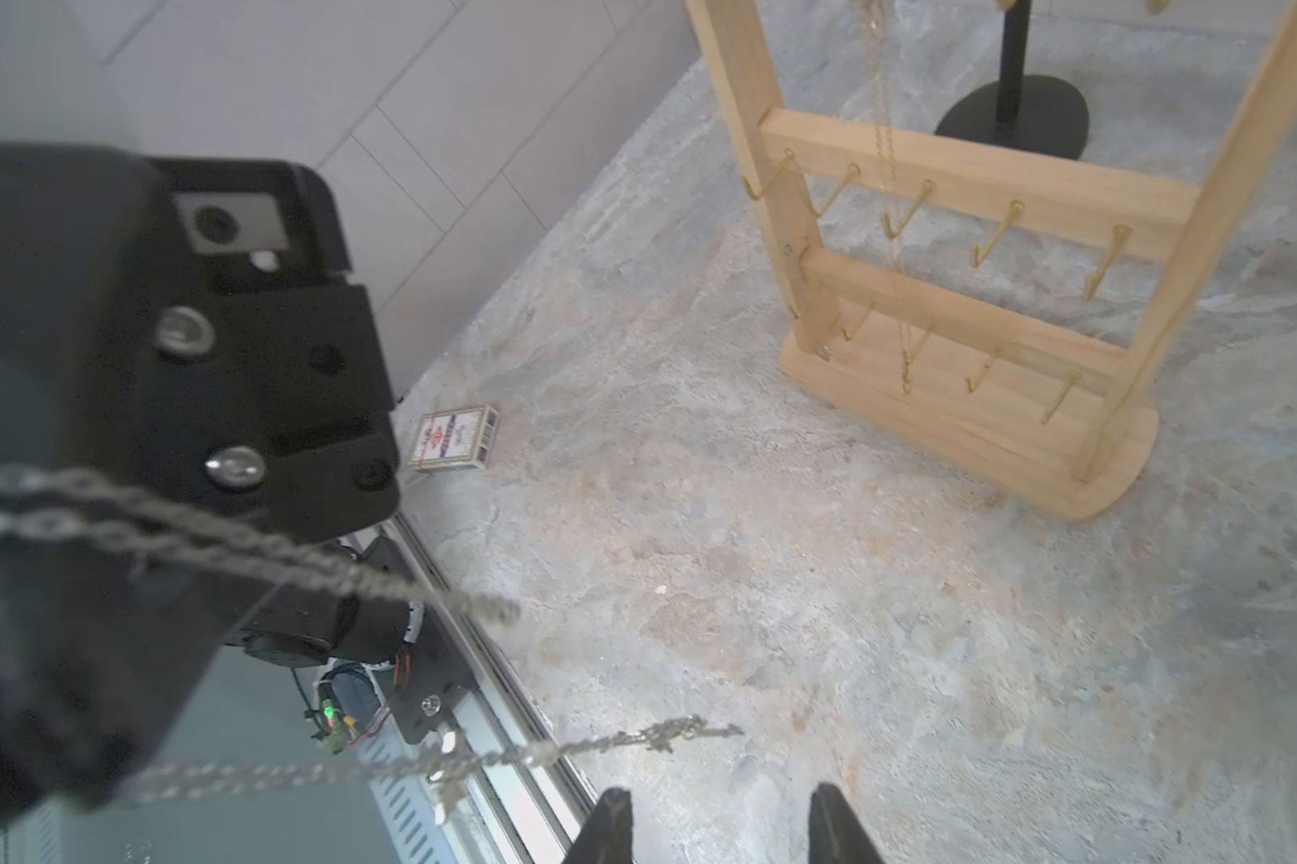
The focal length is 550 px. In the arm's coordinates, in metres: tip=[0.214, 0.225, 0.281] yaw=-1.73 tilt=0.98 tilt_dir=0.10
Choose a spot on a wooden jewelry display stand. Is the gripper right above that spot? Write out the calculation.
Wooden jewelry display stand: pixel (974, 182)
Where the gripper would land: (884, 801)
Offset right in the picture ≈ 0.085 m
Offset up in the picture ≈ 0.220 m
Picture right, in the arm's axes = (cos(yaw), sin(yaw)) = (cos(-1.73), sin(-1.73)) = (-0.159, -0.987)
Picture up, in the arm's axes = (-sin(yaw), cos(yaw)) = (0.987, -0.159)
Move = offset right · picture right + offset up · picture up = 0.085 · (-0.159, -0.987) + 0.220 · (0.987, -0.159) = (0.204, -0.119) m
Goal = tip + move = (0.214, 0.225) + (0.204, -0.119) = (0.418, 0.106) m
Length of the move = √(0.204² + (-0.119)²) = 0.236 m
Lined up (within 0.02 m)? 0.236 ≥ 0.02, so no
